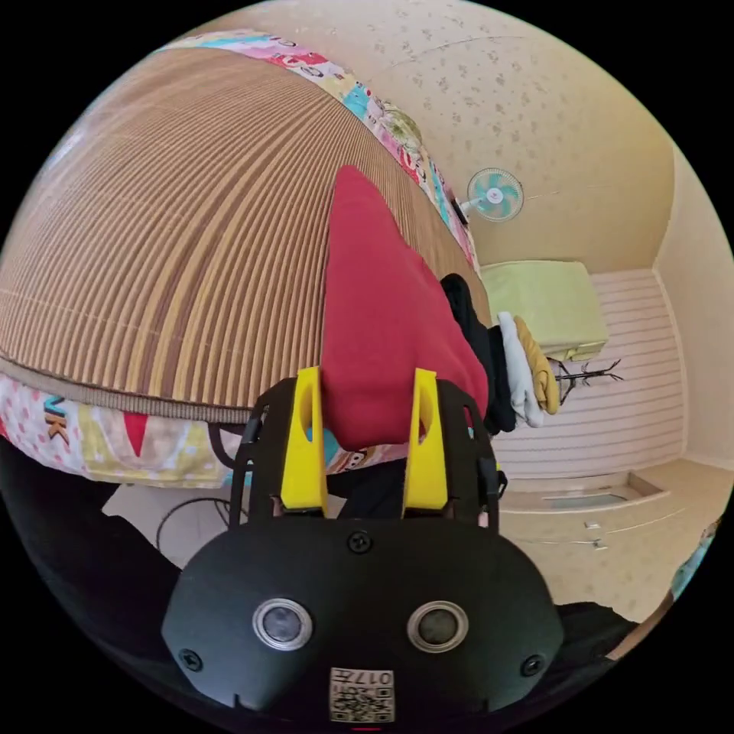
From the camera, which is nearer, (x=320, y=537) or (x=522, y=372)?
(x=320, y=537)

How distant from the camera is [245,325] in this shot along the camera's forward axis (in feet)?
0.505

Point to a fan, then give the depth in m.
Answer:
(494, 196), 0.951 m

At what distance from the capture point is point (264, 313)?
0.549ft

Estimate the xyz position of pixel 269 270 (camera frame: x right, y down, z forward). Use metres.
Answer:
(-0.092, -0.095, 0.173)

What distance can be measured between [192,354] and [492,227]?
2249 mm

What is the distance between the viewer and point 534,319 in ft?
5.576

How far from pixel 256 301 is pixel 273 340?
37mm

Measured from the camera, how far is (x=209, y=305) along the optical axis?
0.131 meters

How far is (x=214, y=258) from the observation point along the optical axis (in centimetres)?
13.3

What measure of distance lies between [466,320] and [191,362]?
0.536m

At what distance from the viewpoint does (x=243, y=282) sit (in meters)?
0.154

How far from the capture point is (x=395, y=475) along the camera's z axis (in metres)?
0.441

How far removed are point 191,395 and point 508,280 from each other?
252.0cm

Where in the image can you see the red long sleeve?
[381, 306]

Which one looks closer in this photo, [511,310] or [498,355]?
[498,355]

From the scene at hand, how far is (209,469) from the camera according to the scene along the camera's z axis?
125 millimetres

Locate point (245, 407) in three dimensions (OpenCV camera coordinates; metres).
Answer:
(-0.093, 0.025, 0.146)

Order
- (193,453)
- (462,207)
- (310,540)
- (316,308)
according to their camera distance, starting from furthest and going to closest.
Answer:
(462,207) > (316,308) > (193,453) > (310,540)
